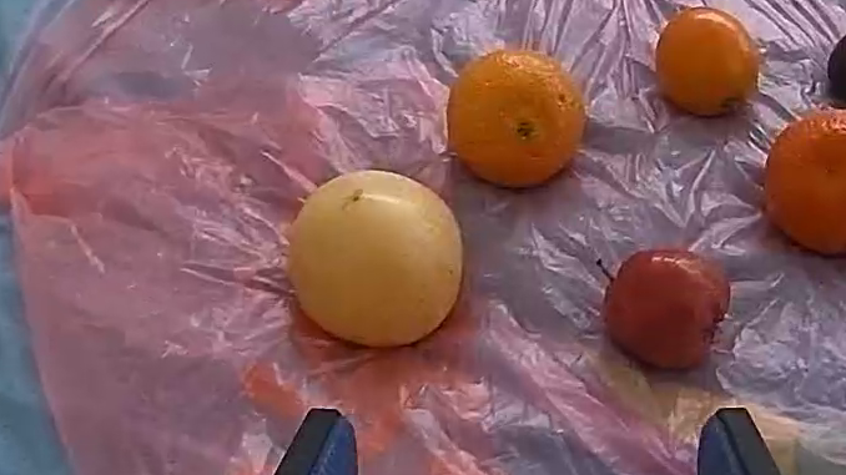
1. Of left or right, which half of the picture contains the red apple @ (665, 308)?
right
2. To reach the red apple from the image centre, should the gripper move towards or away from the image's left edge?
away from
